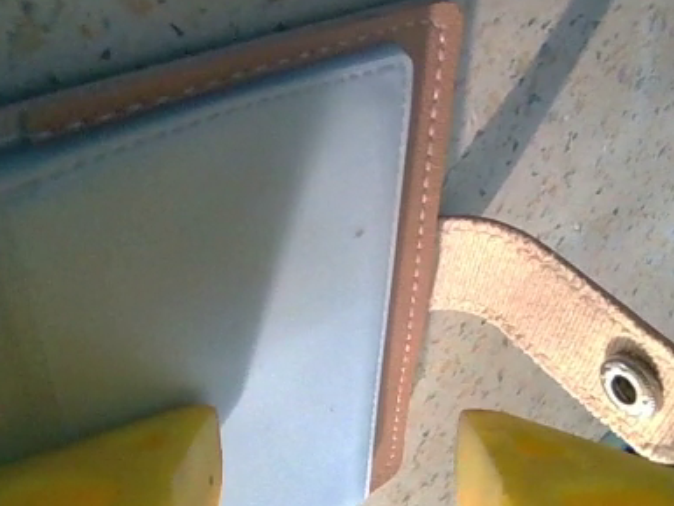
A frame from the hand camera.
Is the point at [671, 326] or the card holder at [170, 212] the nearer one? the card holder at [170, 212]
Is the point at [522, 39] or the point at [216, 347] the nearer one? the point at [216, 347]
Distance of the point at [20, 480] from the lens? 7.1cm
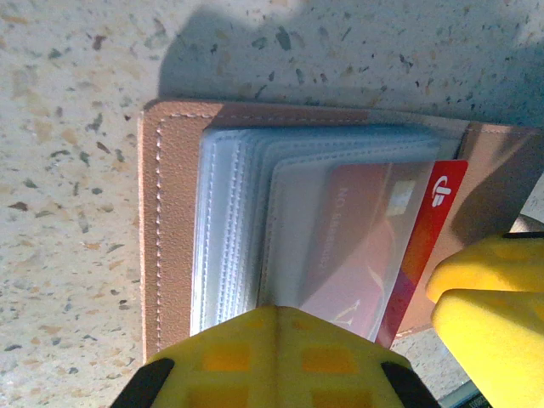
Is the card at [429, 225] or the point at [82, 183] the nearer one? the point at [82, 183]
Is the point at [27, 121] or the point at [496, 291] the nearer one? the point at [27, 121]
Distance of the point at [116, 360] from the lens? 9.2cm
